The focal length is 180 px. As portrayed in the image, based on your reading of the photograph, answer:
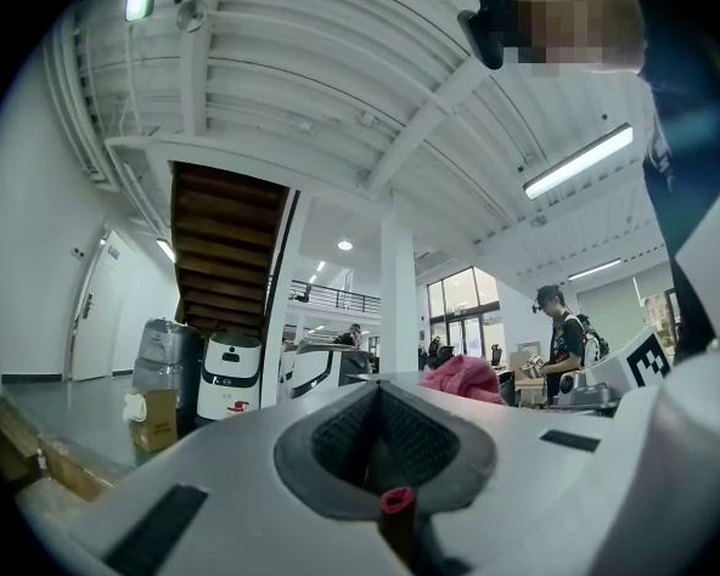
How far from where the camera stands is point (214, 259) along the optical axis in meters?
2.035

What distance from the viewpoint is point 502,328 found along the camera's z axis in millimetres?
4819

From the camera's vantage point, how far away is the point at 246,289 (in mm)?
2361

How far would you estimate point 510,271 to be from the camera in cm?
307.4

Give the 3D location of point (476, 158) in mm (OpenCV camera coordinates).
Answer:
(1061, -1229, 1315)

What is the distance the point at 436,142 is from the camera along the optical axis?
50.08 inches

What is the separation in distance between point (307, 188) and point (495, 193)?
6.615 feet

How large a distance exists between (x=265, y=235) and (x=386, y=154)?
1.575m

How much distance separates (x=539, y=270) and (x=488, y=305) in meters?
2.868

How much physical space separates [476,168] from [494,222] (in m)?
0.984

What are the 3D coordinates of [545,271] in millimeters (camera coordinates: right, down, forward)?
(3776, -358, 2704)

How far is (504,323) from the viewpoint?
4.746 meters

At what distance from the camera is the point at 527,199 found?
5.094 ft

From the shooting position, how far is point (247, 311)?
2.522 meters

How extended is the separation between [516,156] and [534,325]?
511.1 centimetres

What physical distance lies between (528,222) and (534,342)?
4.283 m

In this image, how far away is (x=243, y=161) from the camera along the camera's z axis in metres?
1.254

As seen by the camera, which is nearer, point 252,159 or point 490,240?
point 252,159

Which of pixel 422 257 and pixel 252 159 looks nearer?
pixel 252 159

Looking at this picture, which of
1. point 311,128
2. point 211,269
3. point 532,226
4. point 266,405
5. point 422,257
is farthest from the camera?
point 422,257

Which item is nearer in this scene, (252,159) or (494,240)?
(252,159)

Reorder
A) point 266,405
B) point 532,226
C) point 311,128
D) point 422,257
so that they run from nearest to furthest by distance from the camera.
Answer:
point 266,405, point 311,128, point 532,226, point 422,257

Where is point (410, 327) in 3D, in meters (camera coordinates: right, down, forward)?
(0.403, 0.319, 1.416)
